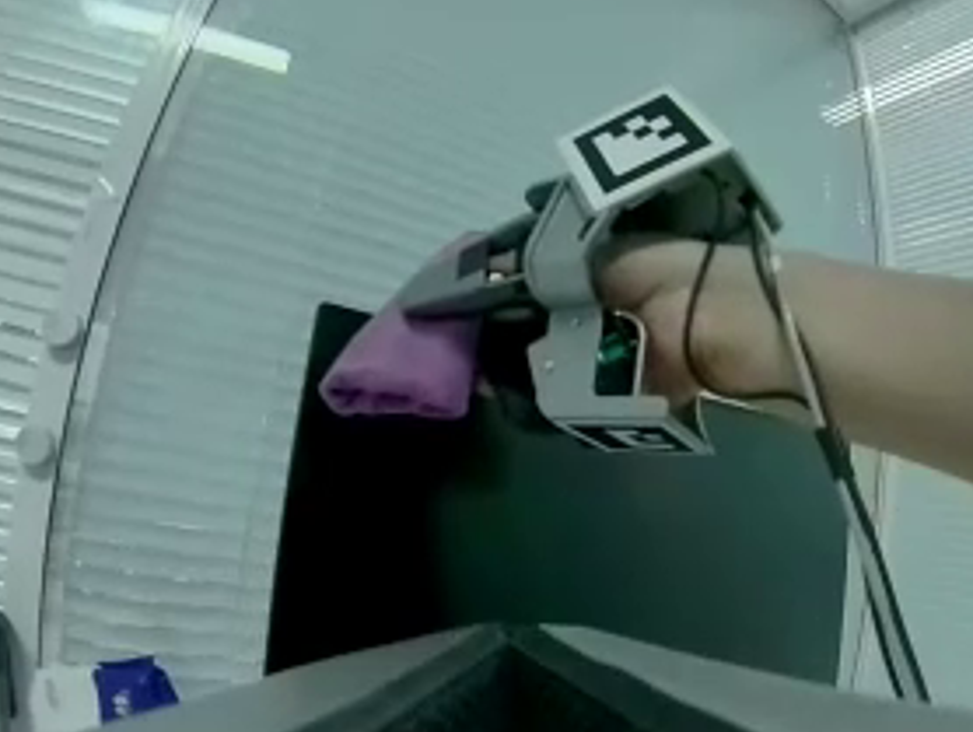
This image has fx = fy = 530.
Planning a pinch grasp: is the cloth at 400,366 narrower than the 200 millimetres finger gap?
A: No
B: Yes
B: Yes
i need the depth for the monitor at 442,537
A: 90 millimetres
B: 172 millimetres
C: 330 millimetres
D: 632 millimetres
C: 330 millimetres
